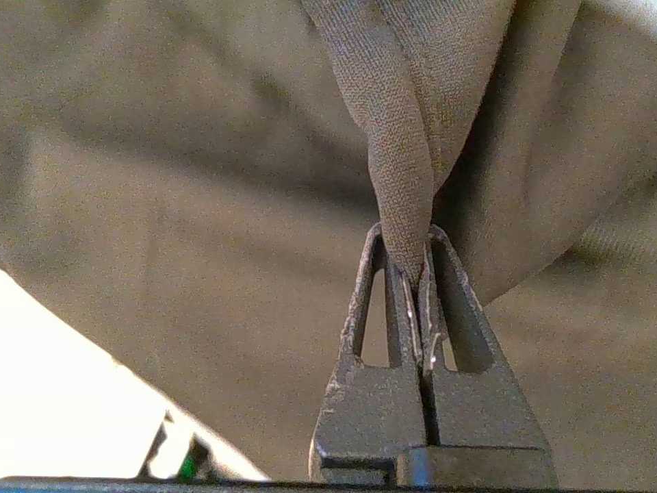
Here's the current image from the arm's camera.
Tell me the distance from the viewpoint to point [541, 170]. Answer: approximately 19.1 centimeters
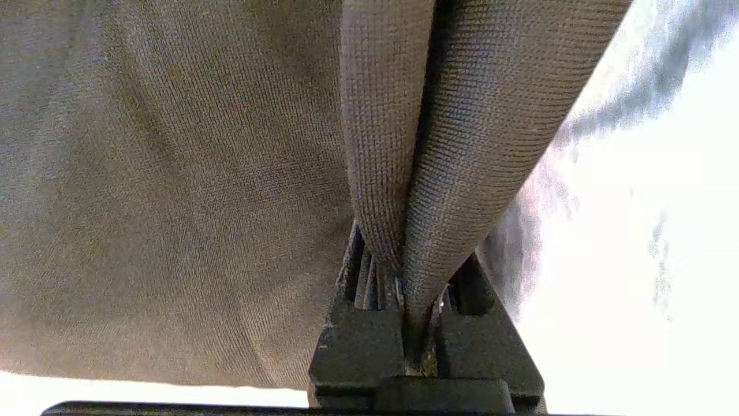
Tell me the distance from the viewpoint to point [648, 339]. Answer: approximately 15.5 centimeters
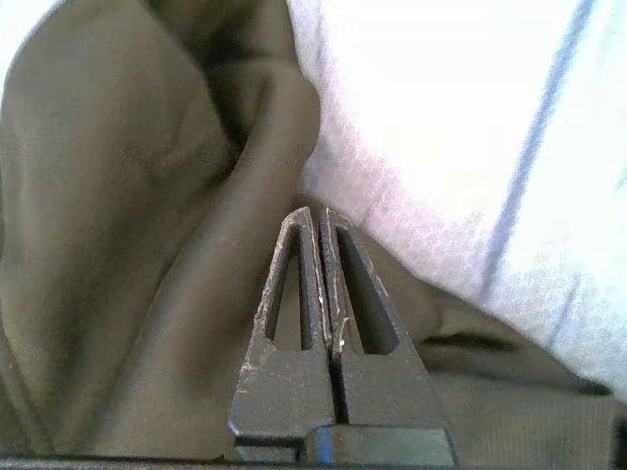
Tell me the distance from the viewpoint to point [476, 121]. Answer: approximately 23.7 centimeters
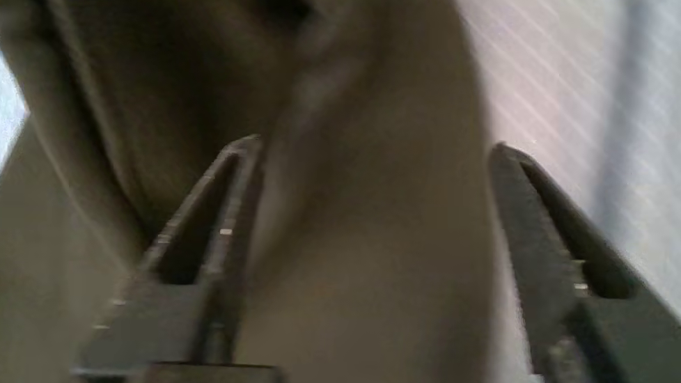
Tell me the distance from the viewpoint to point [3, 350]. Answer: approximately 22.8 centimeters
